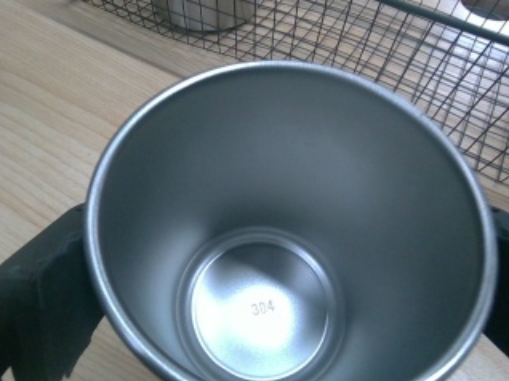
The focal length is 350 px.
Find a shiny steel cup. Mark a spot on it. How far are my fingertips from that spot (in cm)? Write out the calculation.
Where the fingertips would meet: pixel (275, 212), depth ≈ 11.2 cm
Shiny steel cup: pixel (293, 199), depth ≈ 11.0 cm
Ahead = object depth − fingertip depth = 11.0 − 11.2 = -0.2 cm
Right of the fingertips ≈ 0.6 cm
Down from the fingertips ≈ -0.4 cm
Total distance = √(ahead² + right² + down²) = √((-0.2)² + 0.6² + (-0.4)²) = 0.7 cm
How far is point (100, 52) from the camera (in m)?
0.26
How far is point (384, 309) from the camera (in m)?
0.09
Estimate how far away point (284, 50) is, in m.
0.26
